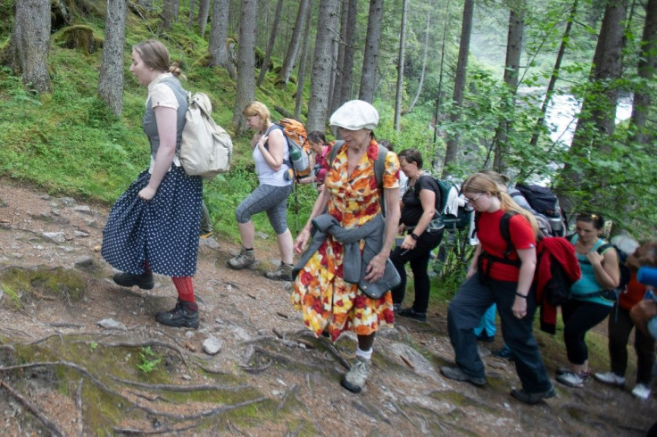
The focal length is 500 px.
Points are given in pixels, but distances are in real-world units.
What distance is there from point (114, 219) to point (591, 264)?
15.3ft

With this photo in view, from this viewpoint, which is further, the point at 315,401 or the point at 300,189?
the point at 300,189

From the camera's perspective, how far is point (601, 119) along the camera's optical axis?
7918mm

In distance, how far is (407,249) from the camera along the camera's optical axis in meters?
5.76

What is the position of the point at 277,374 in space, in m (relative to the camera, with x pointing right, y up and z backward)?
(-0.40, -1.21, -3.92)

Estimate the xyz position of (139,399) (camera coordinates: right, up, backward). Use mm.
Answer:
(-1104, -1057, -2951)

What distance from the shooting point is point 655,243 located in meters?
3.97

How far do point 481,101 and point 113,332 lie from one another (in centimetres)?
558

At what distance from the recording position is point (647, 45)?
31.6 feet

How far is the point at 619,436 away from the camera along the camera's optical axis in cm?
509

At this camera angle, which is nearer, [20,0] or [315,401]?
[315,401]

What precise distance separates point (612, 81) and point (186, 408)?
6.67 m

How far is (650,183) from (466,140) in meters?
2.48

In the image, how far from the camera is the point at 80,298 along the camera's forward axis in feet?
12.8

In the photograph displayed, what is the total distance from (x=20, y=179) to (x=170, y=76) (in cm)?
417

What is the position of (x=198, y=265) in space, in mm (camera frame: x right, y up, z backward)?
(-1549, -559, -6020)

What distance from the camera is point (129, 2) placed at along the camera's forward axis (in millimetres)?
16734

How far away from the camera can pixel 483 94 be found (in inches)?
281

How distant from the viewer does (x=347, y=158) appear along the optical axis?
383cm

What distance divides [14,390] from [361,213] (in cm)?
244

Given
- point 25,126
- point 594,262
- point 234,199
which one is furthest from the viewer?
point 234,199

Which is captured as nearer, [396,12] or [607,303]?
[607,303]

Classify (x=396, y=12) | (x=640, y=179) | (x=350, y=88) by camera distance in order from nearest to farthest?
(x=640, y=179)
(x=350, y=88)
(x=396, y=12)
